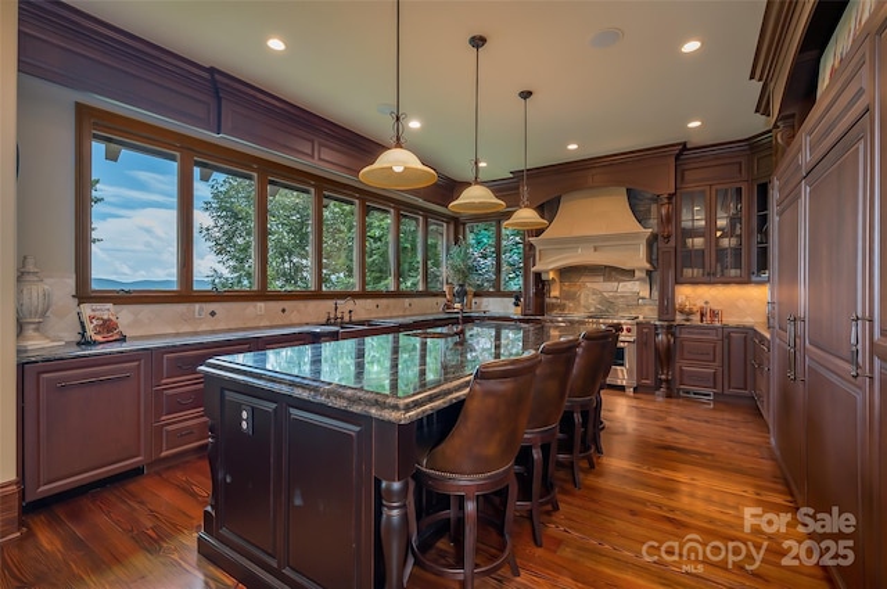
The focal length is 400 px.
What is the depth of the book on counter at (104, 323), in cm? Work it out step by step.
Endpoints: (80, 334), (125, 334)
Actual size ≈ 31.7 cm
Size in pixels = 125 - 80 = 45 px
Distance = focal length * actual size / size in pixels = 400 * 31.7 / 45 = 281.8 cm
